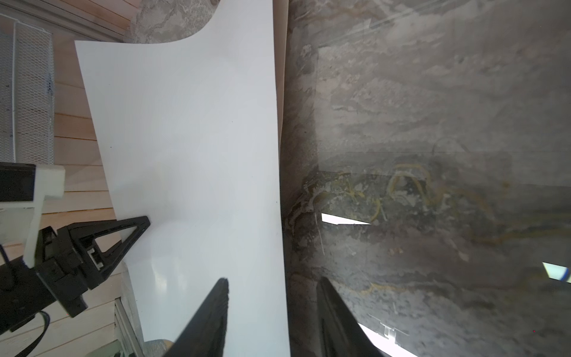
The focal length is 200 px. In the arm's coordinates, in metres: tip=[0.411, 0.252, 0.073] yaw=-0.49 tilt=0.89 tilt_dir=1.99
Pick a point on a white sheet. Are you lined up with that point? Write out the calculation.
White sheet: pixel (181, 98)
Going straight down, the gripper lands at: (327, 257)
Offset right in the picture ≈ -0.152 m
Offset up in the picture ≈ 0.133 m
Picture right, in the arm's axes = (cos(yaw), sin(yaw)) = (cos(-0.49), sin(-0.49)) = (0.882, -0.471)
Picture up, in the arm's axes = (-sin(yaw), cos(yaw)) = (0.471, 0.882)
Move = offset right × picture right + offset up × picture up = -0.152 × (0.882, -0.471) + 0.133 × (0.471, 0.882) = (-0.071, 0.189) m
New position = tip + move = (0.411, 0.252) + (-0.071, 0.189) = (0.340, 0.441) m
Distance to move = √((-0.071)² + 0.189²) = 0.202 m
Lined up (within 0.02 m)? 0.202 ≥ 0.02, so no
